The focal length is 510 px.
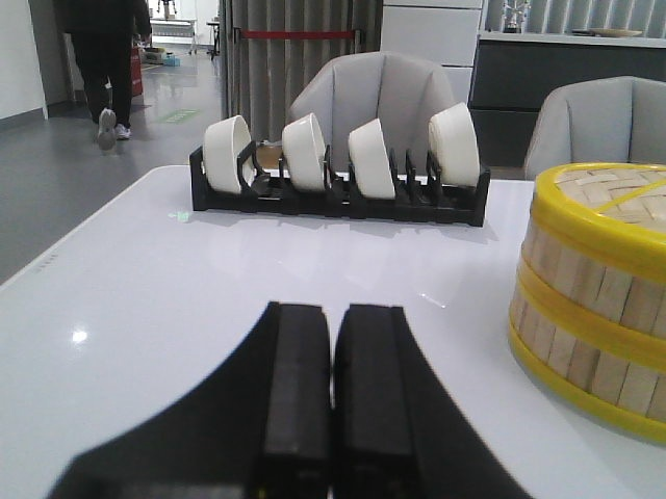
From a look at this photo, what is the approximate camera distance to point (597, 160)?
105.5cm

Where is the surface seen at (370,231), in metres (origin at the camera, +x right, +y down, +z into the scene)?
(0.049, 0.007, 0.676)

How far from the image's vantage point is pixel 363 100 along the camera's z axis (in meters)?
1.557

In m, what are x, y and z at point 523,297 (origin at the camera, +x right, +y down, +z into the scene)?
(0.157, 0.059, 0.423)

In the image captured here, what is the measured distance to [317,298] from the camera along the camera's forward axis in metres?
0.508

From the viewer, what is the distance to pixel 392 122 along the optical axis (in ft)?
5.040

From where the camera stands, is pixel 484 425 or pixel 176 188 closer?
pixel 484 425

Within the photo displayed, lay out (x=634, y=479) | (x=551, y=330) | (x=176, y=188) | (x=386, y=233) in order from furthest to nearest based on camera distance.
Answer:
1. (x=176, y=188)
2. (x=386, y=233)
3. (x=551, y=330)
4. (x=634, y=479)

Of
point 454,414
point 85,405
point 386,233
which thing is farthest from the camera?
point 386,233

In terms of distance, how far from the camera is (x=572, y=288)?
365 millimetres

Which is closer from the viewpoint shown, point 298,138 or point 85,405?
point 85,405

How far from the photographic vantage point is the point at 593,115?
1.054m

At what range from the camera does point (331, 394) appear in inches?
3.48

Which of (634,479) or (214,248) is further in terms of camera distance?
(214,248)

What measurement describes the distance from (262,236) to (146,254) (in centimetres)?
14.0

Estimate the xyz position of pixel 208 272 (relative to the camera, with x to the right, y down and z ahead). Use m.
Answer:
(-0.135, 0.050, 0.549)

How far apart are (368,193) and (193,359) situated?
37.1 centimetres

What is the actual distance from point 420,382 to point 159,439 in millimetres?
43

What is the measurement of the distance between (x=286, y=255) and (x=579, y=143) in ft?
2.428

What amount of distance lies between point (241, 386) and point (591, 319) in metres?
0.336

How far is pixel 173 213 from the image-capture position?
70.4cm

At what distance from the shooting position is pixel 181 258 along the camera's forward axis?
22.76 inches

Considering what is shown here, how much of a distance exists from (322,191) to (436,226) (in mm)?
167
